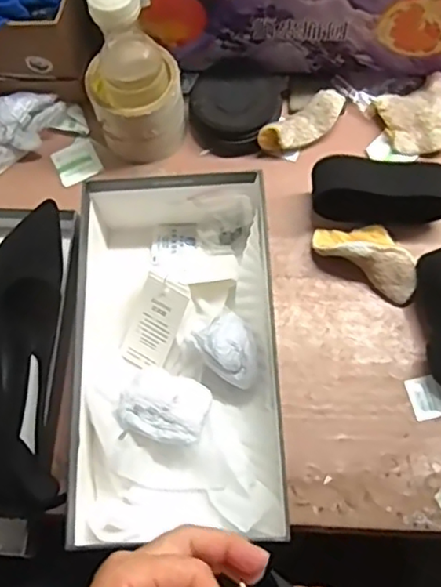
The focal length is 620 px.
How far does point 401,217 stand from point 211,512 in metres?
0.318

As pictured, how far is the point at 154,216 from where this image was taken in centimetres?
59.1

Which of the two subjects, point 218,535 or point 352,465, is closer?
point 218,535

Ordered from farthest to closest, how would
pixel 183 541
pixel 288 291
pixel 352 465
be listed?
pixel 288 291
pixel 352 465
pixel 183 541

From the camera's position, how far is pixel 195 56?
0.644 m

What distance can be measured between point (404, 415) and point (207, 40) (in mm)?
410

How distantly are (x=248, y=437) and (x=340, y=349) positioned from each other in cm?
12.2

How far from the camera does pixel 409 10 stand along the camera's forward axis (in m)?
0.565

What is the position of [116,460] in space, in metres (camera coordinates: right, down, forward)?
(-0.080, 0.129, 0.482)

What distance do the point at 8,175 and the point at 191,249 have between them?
0.707ft

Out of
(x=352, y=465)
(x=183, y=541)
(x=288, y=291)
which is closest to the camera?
(x=183, y=541)

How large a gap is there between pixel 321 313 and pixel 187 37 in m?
0.310

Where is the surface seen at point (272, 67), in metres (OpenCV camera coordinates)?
(0.056, -0.242, 0.657)

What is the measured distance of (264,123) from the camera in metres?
0.620

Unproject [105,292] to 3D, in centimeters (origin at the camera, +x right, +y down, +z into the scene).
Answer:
(-10.9, -0.1, 59.0)

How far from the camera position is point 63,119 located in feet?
2.155

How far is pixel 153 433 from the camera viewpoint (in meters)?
0.481

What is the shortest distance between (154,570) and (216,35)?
49.6 centimetres

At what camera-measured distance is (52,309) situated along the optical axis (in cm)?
56.9

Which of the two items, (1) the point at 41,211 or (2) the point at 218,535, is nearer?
(2) the point at 218,535

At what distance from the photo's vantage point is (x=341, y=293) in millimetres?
585

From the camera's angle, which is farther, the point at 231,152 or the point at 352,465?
the point at 231,152

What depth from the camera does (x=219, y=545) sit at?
34.9 cm
